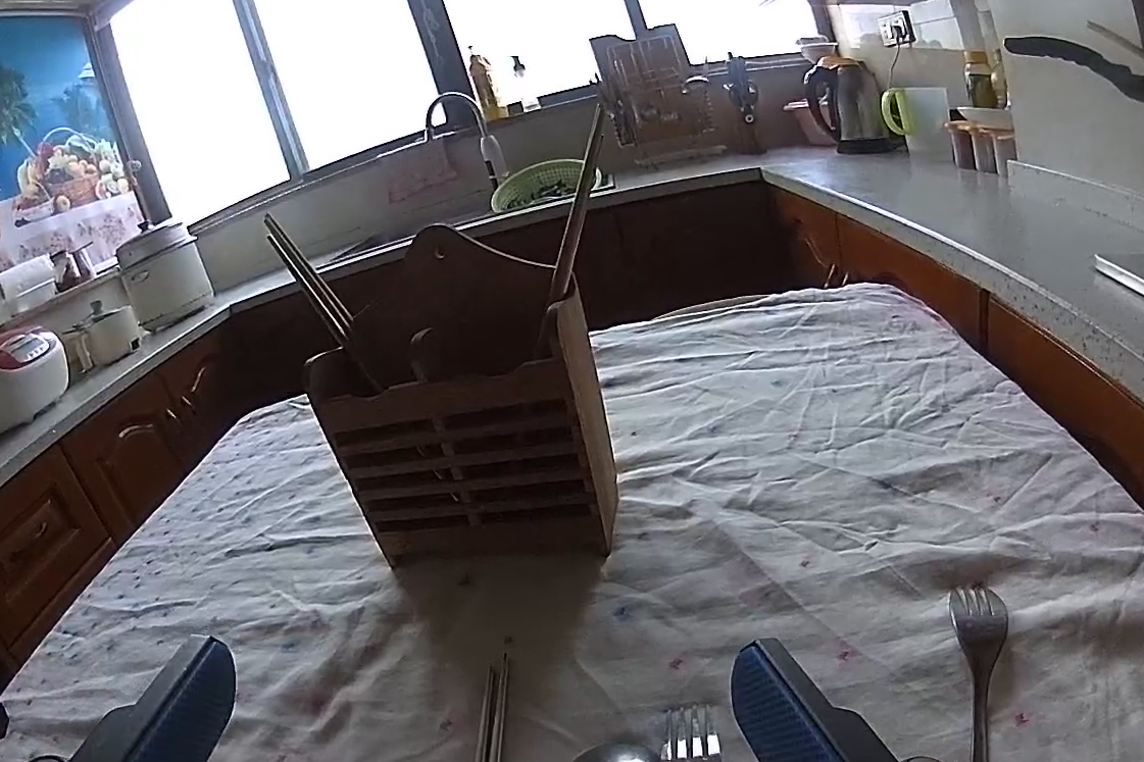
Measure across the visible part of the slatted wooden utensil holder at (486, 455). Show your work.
Real size: about 19.0 cm
Opposite edges: (423, 233), (486, 554)
Size in the image = sqrt((486 - 423)^2 + (554 - 233)^2) = 327 px
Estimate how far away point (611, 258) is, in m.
1.392
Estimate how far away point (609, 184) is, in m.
1.476
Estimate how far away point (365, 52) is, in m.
1.886
